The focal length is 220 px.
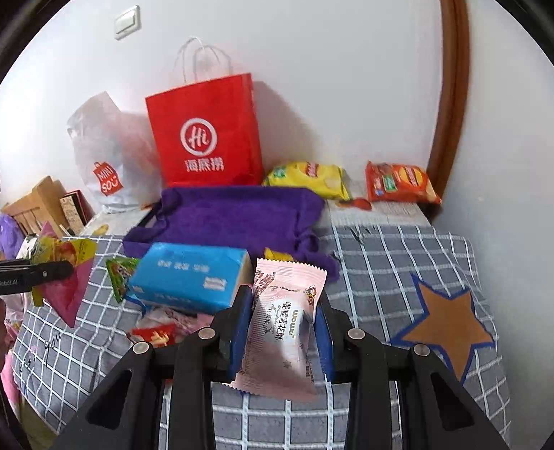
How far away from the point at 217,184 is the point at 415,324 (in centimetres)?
45.7

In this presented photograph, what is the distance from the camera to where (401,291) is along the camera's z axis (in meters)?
0.27

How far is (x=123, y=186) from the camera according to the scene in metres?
0.44

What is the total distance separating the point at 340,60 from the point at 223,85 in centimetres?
26.1

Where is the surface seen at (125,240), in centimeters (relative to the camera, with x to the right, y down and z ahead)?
(-28.0, 2.4, 33.9)

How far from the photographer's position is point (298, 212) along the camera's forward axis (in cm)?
41.4

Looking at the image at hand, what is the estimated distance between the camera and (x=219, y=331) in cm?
7.4

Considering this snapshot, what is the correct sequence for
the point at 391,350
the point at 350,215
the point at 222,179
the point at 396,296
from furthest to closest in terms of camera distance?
the point at 222,179
the point at 350,215
the point at 396,296
the point at 391,350

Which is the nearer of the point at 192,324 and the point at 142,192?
the point at 192,324

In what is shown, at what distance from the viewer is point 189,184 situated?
488mm

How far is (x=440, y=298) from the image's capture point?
24.9 centimetres

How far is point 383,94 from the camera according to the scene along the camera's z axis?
408 millimetres

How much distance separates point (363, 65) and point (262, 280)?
0.51 metres

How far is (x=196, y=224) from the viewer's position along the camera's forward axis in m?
0.42

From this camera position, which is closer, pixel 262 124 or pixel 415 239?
pixel 415 239

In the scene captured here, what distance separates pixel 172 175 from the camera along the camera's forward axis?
478mm

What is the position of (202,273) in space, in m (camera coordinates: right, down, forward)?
(-0.089, 0.056, 0.248)

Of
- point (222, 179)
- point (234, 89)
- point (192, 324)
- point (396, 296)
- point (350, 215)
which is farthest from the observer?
point (222, 179)

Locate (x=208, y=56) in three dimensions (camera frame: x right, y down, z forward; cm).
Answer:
(-15.9, -38.7, 38.0)

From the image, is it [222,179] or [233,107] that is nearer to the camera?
[233,107]

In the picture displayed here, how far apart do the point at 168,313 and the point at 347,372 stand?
24.9 centimetres

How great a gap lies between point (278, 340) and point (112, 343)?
0.942ft
